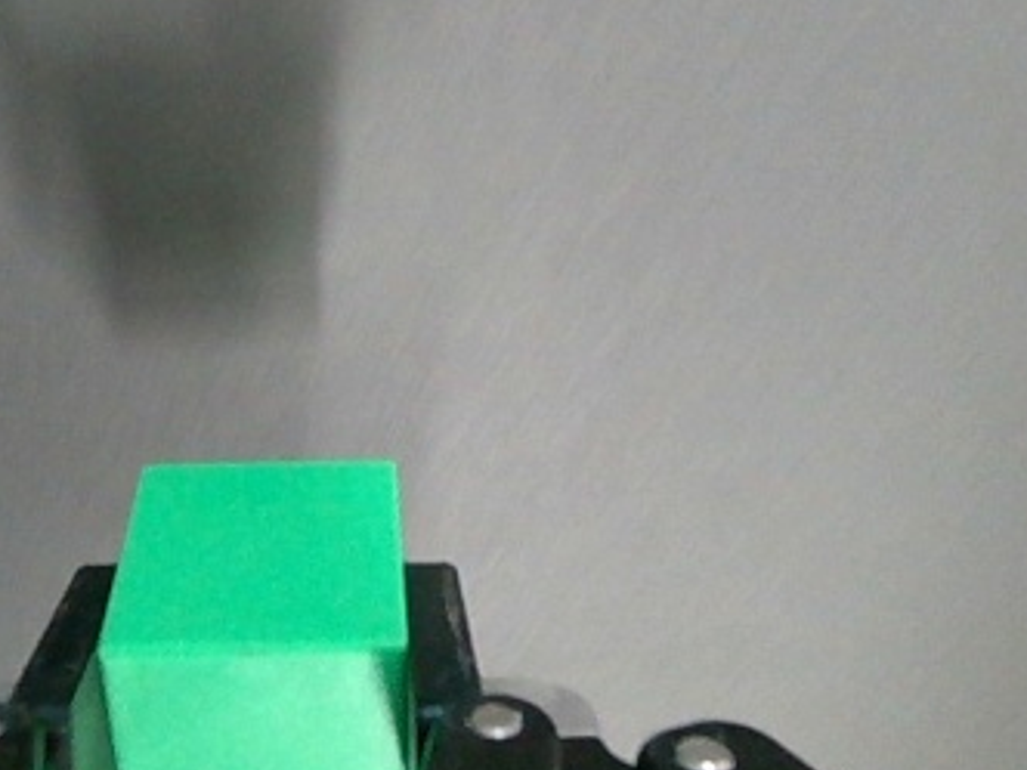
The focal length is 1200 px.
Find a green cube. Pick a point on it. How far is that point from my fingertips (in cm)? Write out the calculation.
Where the fingertips would meet: pixel (268, 686), depth ≈ 16.4 cm
Green cube: pixel (255, 638), depth ≈ 13.3 cm
Forward = object depth − fingertip depth = 13.3 − 16.4 = -3.1 cm
Right of the fingertips ≈ 0.1 cm
Down from the fingertips ≈ -1.7 cm
Straight-line distance = √(forward² + right² + down²) = √((-3.1)² + 0.1² + (-1.7)²) = 3.5 cm
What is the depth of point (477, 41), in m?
0.185
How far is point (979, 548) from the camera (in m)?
0.233
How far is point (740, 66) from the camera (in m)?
0.188
